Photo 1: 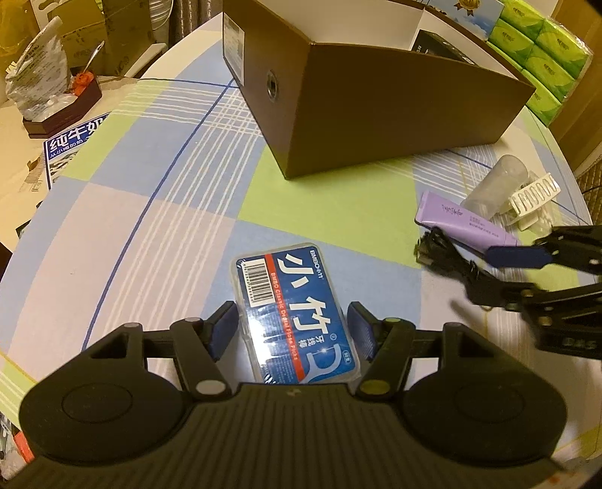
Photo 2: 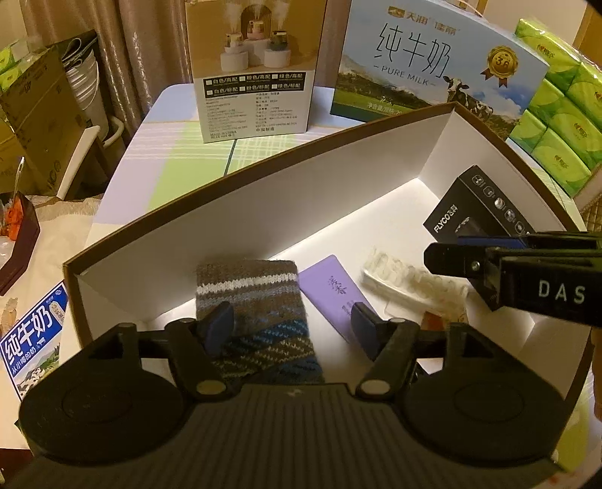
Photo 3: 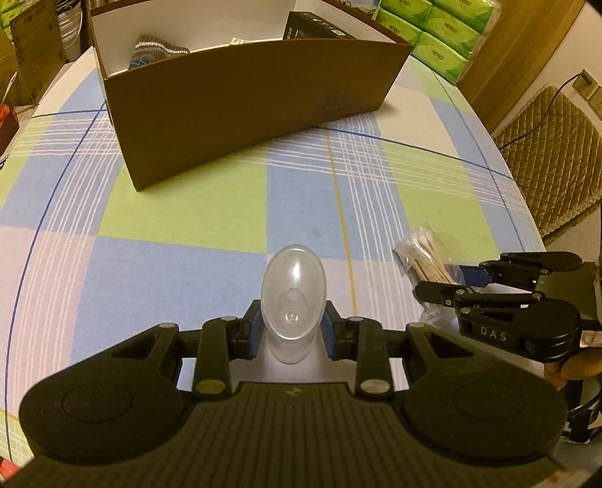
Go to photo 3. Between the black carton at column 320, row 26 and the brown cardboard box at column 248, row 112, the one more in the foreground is the brown cardboard box.
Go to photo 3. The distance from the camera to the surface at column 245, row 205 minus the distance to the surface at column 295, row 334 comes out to 11.3 cm.
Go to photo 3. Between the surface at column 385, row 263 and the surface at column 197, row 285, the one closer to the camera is the surface at column 197, row 285.
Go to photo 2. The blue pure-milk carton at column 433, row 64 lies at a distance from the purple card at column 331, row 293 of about 29.5 cm.
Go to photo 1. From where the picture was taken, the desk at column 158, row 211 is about 19.6 cm away.
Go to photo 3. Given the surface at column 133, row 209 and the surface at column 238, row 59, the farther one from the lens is the surface at column 133, row 209.
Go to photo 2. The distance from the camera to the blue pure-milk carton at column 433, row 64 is 26.2 cm.
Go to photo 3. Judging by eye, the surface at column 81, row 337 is 15.2 cm from the camera.
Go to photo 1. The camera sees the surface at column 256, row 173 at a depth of 22.6 cm.
